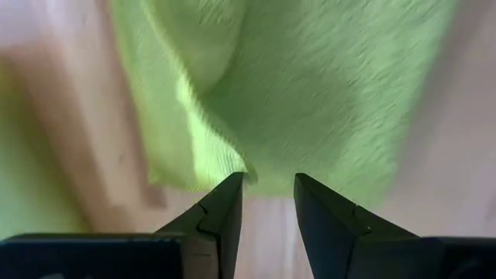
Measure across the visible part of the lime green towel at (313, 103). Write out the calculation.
Actual size ~ 14.7 cm
Edge pixels: (136, 103), (415, 103)
Apparent size = 415 - 136 = 279 px
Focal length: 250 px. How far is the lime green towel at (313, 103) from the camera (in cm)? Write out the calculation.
Depth = focal length * actual size / apparent size = 250 * 14.7 / 279 = 13.2 cm
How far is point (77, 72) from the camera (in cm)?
13.6
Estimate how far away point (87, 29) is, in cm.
12.5
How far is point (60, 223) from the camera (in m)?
0.18
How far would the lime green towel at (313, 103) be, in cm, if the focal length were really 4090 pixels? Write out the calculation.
Depth = focal length * actual size / apparent size = 4090 * 14.7 / 279 = 215.5 cm
